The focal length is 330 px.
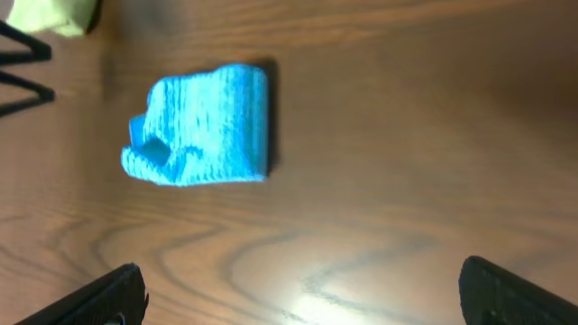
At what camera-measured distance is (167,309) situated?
353 millimetres

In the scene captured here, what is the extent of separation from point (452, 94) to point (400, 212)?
10.4 cm

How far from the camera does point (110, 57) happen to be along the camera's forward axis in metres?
0.465

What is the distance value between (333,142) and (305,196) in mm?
56

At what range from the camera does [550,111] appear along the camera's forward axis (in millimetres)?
228

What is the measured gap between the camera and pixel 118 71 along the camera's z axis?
1.482 feet

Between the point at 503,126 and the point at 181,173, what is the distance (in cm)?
27.7

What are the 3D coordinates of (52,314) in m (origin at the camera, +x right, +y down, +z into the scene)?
(-0.047, 0.030, 0.065)

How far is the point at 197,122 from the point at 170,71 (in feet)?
0.415

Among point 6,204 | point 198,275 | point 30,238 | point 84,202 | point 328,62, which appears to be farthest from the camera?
point 6,204

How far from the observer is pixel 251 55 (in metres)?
0.354

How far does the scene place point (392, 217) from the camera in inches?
10.44

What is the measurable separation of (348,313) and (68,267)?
0.385 meters

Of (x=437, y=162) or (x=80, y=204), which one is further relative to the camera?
(x=80, y=204)

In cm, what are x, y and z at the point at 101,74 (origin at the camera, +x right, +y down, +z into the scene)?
(-26.8, -12.5, 46.8)

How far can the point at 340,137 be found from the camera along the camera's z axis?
0.295m

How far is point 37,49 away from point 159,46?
0.478 feet

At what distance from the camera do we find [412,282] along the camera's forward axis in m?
0.251

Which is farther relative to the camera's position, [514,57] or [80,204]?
[80,204]

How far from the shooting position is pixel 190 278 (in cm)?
34.6

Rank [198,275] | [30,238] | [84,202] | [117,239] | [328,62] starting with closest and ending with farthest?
[328,62]
[198,275]
[117,239]
[84,202]
[30,238]

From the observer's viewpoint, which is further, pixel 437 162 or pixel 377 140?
pixel 377 140

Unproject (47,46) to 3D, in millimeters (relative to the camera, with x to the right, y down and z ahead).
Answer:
(-223, -107, 304)
